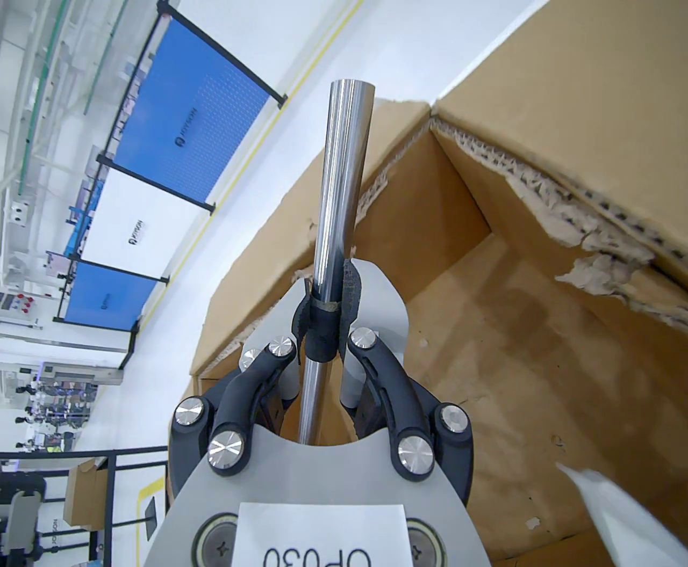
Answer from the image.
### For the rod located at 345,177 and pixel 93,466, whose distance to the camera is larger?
pixel 93,466

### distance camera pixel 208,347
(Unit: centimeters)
approx. 26 cm

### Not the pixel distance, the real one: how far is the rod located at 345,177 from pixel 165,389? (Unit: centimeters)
approx. 316 cm

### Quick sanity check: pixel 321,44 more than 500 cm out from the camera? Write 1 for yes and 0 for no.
0

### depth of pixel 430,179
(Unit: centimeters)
approx. 19 cm

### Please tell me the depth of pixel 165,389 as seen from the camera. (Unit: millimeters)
approx. 2525 mm

